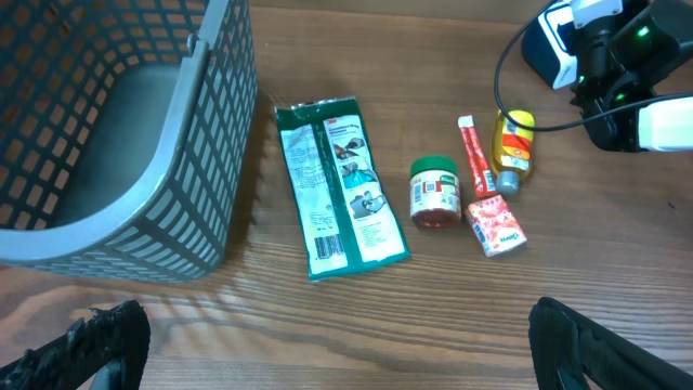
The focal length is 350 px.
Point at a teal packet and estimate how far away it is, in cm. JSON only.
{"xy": [350, 225], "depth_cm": 48.8}
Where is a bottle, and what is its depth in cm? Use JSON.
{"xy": [511, 140], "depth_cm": 52.7}
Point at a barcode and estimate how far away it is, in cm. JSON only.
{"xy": [328, 244], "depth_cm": 47.5}
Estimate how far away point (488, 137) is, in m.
0.58
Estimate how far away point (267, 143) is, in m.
0.56
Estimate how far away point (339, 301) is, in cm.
45.8
